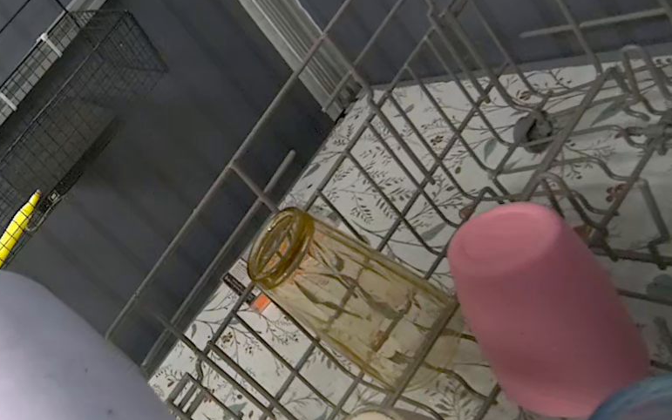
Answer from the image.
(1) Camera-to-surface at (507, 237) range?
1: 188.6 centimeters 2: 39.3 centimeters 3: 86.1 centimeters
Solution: 2
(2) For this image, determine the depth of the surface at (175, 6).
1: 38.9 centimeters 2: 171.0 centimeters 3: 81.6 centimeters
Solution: 3
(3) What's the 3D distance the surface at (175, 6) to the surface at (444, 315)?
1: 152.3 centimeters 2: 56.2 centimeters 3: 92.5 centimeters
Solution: 2
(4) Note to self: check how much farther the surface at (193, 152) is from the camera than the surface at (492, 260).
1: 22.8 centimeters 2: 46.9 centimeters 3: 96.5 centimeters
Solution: 2
